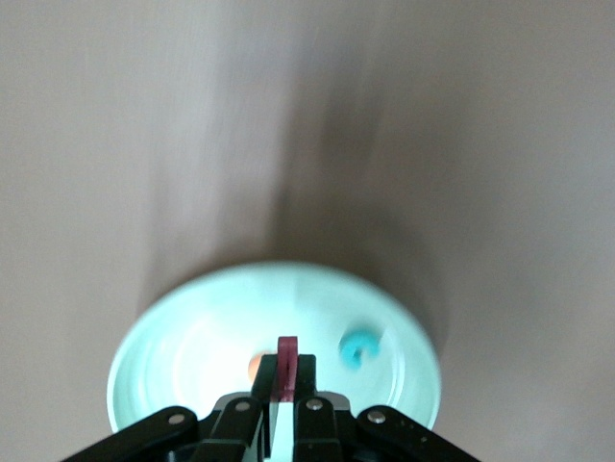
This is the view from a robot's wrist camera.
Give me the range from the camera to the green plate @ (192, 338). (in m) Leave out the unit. 0.222
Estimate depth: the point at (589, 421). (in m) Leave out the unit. 0.273
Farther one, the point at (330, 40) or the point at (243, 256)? point at (243, 256)
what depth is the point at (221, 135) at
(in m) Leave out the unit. 0.189
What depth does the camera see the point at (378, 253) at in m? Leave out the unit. 0.216
